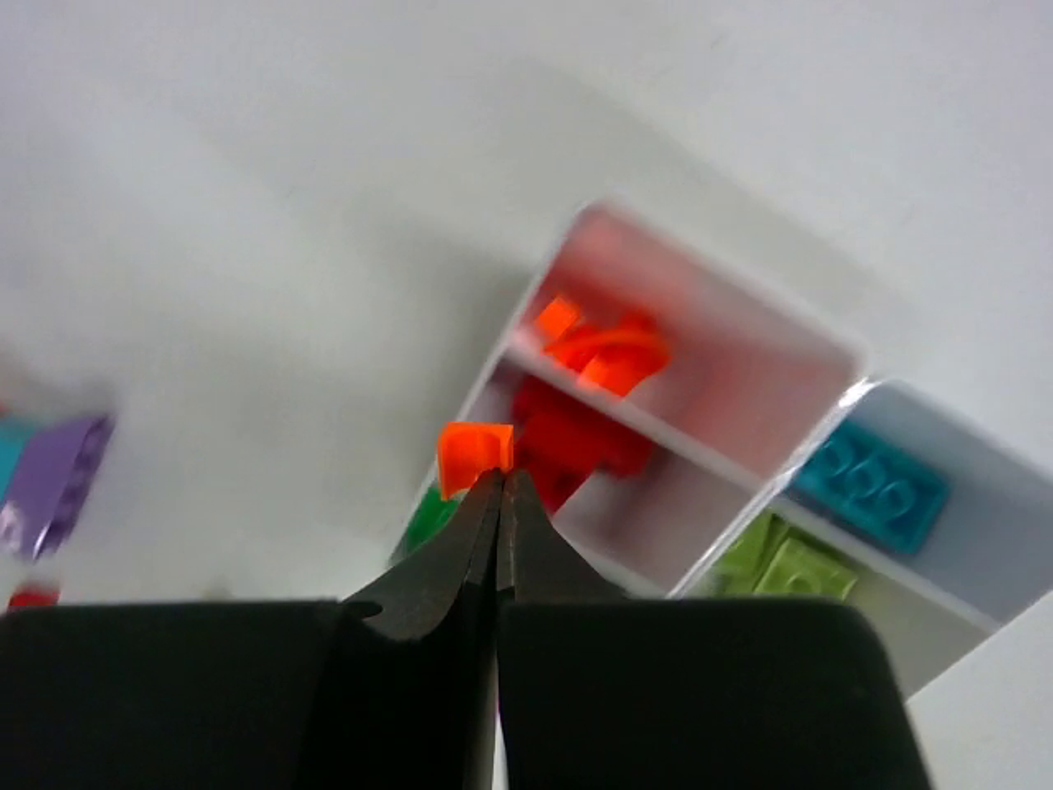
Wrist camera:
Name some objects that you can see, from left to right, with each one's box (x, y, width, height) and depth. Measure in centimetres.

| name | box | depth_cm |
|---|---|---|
| purple toy block | [0, 415, 114, 145] | 26.8 |
| teal toy brick | [0, 416, 38, 84] | 27.2 |
| red block | [8, 584, 51, 25] | 29.6 |
| white compartment box | [456, 206, 597, 485] | 24.4 |
| green block | [714, 510, 74, 86] | 28.2 |
| light green toy brick | [717, 512, 56, 64] | 28.1 |
| light green toy brick | [755, 537, 102, 64] | 28.2 |
| teal toy brick | [791, 421, 158, 132] | 26.1 |

